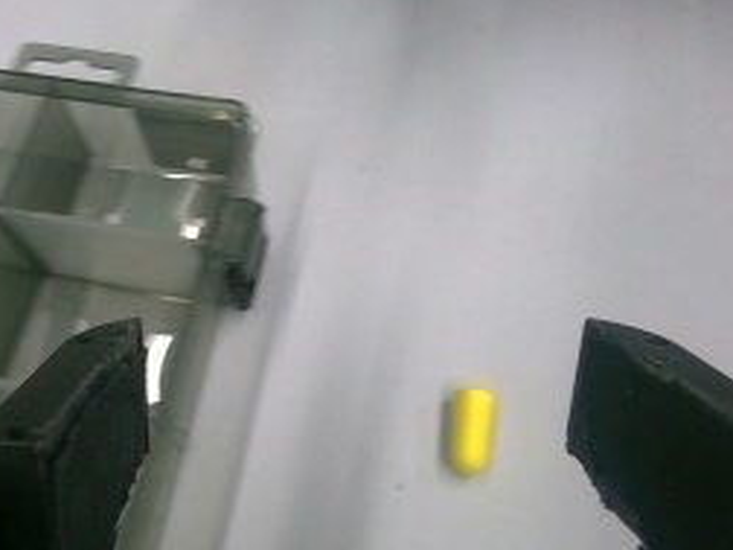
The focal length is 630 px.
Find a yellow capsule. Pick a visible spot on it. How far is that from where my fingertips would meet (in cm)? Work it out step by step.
Where the fingertips would meet: at (359, 362), depth: about 11.4 cm
Yellow capsule: at (472, 432), depth: about 18.4 cm
Forward = object depth - fingertip depth = 18.4 - 11.4 = 7.0 cm
Right of the fingertips: about 3.9 cm
Down from the fingertips: about 2.5 cm
Total distance = sqrt(forward^2 + right^2 + down^2) = sqrt(7.0^2 + 3.9^2 + 2.5^2) = 8.4 cm
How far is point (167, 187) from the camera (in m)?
0.229
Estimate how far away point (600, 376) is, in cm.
9.2
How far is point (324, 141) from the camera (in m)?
0.237
